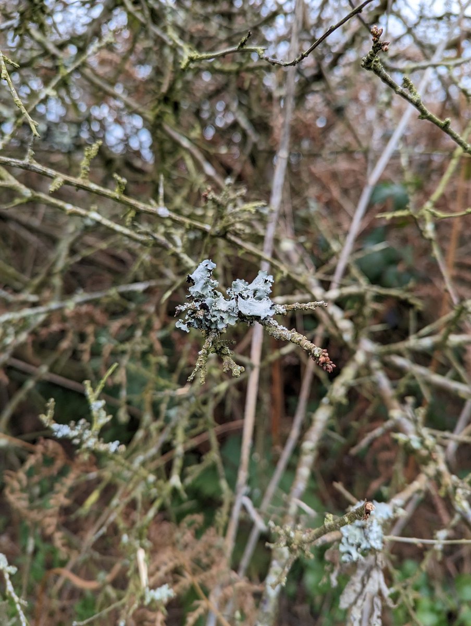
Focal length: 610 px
Input: how long is the thing, the pale blue-grey lichen lobe at pixel [222, 307]
Output: 0.046 m.
